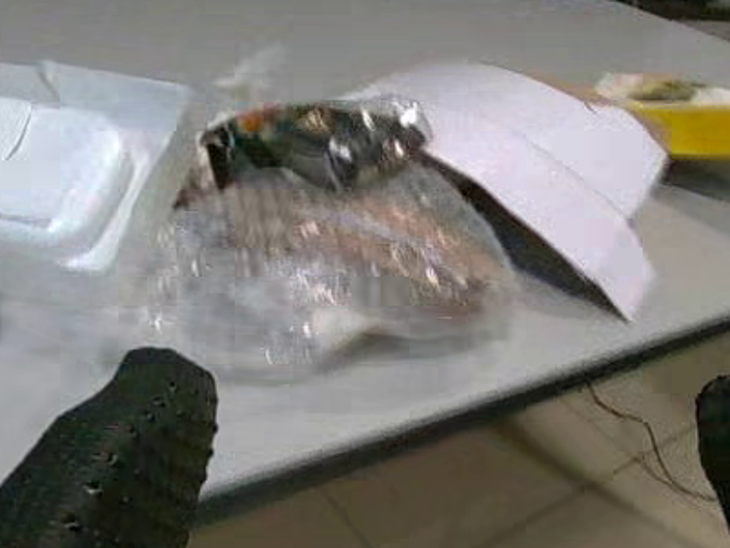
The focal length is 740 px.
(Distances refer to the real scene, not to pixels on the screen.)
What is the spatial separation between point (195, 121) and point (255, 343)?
0.119m

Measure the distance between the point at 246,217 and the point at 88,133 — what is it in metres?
0.073

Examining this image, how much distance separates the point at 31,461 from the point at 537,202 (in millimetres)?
292

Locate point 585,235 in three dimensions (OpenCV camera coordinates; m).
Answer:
(0.102, -0.017, 0.338)

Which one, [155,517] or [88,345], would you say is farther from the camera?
[88,345]

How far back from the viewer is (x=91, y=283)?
0.850 feet

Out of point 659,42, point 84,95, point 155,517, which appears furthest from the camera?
point 659,42

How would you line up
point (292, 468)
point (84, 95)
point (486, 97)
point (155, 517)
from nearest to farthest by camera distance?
point (155, 517)
point (292, 468)
point (84, 95)
point (486, 97)

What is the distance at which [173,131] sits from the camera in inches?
12.07

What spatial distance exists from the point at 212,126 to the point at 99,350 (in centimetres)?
12.5

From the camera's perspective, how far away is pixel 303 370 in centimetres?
26.6

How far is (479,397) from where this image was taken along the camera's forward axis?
0.270 metres

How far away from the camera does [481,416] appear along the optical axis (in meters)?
0.274

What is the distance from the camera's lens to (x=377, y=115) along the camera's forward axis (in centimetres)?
30.5

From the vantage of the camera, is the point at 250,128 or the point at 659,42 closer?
the point at 250,128

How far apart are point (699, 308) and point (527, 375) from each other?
0.124 metres

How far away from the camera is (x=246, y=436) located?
0.237 meters

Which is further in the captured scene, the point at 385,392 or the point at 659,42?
the point at 659,42

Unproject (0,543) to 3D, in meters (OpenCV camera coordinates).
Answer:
(-0.030, 0.022, 0.062)

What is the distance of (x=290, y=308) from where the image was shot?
260 millimetres

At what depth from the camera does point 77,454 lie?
0.072 m

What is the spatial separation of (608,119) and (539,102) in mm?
39

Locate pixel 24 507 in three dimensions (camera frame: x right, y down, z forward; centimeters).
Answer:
(-3.0, 2.1, 6.5)
